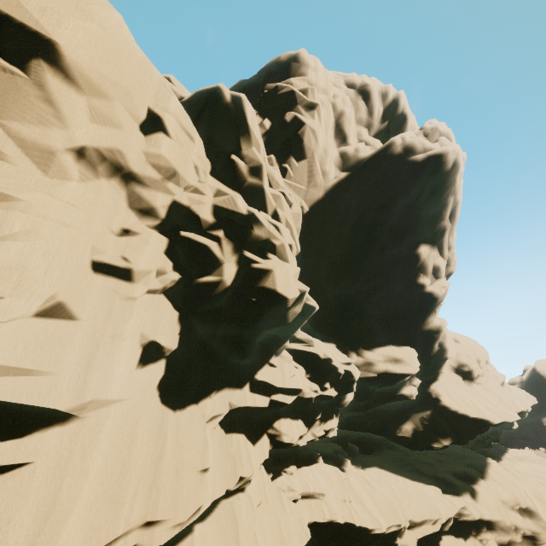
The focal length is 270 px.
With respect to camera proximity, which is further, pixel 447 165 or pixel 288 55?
pixel 447 165

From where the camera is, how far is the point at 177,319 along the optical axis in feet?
31.6

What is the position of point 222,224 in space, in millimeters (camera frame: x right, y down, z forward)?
(-1984, -1884, 10672)

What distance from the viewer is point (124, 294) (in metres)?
7.79

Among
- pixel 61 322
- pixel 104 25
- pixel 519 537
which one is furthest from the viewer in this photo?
pixel 519 537

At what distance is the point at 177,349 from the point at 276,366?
7565 millimetres

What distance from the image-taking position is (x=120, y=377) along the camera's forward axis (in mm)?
7410

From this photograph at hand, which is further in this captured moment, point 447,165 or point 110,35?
point 447,165

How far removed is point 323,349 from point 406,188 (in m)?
16.2

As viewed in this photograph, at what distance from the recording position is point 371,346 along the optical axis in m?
24.9

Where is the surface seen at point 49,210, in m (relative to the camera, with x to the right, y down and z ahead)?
(-4.83, -1.36, 5.91)

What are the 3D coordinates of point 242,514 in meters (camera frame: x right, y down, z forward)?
(-1.15, 9.17, 10.38)

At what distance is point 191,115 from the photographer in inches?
482

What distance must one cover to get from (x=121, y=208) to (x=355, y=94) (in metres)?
25.7

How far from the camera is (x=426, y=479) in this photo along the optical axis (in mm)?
24125

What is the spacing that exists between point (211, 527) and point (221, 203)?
11.5m

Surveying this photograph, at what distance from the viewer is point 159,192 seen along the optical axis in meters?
9.33

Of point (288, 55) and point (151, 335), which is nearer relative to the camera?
point (151, 335)

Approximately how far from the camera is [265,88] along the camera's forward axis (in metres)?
21.4

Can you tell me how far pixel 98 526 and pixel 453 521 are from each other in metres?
27.7

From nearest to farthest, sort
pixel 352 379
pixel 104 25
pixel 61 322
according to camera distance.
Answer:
pixel 61 322
pixel 104 25
pixel 352 379

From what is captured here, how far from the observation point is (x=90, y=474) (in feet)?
20.2

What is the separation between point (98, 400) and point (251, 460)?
8428 millimetres
